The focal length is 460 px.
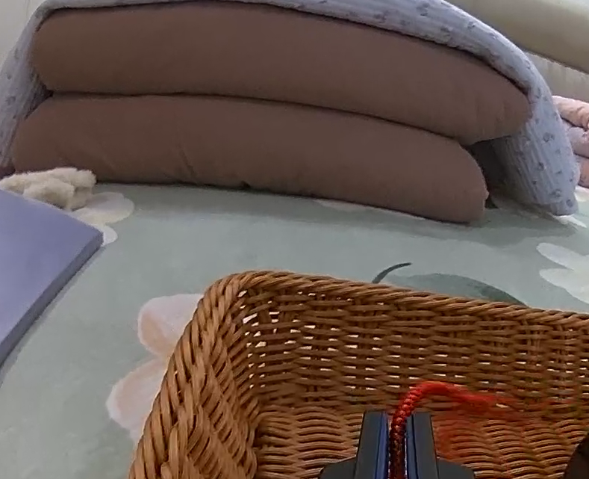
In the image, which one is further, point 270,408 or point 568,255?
point 568,255

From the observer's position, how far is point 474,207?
21.35 inches

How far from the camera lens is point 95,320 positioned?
284mm

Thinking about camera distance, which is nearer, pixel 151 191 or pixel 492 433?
pixel 492 433

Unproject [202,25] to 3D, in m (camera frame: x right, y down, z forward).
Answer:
(-0.113, -0.240, 0.476)

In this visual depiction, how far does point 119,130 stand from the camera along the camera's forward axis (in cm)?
50.3

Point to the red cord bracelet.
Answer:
(399,418)

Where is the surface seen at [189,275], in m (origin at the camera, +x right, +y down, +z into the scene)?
(-0.081, 0.026, 0.351)

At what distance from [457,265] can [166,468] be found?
372mm

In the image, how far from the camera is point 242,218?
1.538ft

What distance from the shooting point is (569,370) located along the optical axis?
22.0cm

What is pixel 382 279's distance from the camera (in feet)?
1.25

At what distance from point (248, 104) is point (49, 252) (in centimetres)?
28.4

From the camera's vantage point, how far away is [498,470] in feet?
0.59

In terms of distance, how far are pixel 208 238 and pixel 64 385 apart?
0.21 meters

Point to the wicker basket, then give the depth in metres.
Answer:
[201, 391], 0.154 metres

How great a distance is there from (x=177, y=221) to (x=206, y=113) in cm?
13.8

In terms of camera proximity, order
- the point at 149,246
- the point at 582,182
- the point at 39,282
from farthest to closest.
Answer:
the point at 582,182 → the point at 149,246 → the point at 39,282

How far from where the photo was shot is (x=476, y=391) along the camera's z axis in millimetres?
221
